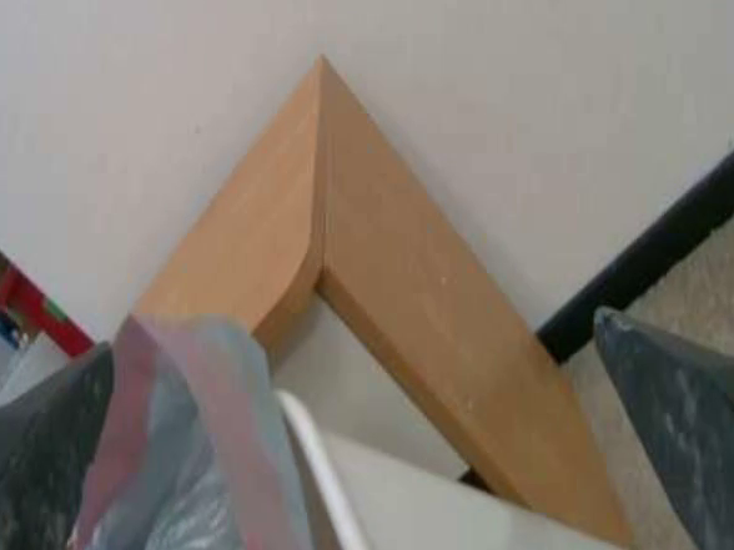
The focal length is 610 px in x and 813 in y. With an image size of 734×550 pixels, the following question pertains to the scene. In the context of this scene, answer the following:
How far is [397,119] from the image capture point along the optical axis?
0.69m

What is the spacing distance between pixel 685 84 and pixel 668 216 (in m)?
0.12

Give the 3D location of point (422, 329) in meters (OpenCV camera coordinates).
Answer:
(0.038, 0.029, 0.431)

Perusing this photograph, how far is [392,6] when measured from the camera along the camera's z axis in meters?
0.65

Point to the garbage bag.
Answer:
(206, 546)

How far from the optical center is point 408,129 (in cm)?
69.4

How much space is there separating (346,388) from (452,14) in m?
0.39

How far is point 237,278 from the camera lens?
1.399ft

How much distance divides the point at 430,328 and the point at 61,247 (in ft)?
1.65

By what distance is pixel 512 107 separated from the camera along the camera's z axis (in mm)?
696

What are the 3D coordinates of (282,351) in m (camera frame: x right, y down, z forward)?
(-0.051, 0.034, 0.366)

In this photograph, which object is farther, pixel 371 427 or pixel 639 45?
pixel 639 45

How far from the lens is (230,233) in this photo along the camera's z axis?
0.53 meters

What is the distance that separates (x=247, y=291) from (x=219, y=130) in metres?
0.33

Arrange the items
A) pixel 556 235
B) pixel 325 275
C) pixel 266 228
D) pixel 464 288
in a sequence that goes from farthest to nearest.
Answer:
1. pixel 556 235
2. pixel 464 288
3. pixel 266 228
4. pixel 325 275

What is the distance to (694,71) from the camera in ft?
2.30

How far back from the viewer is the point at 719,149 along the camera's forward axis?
0.74 m
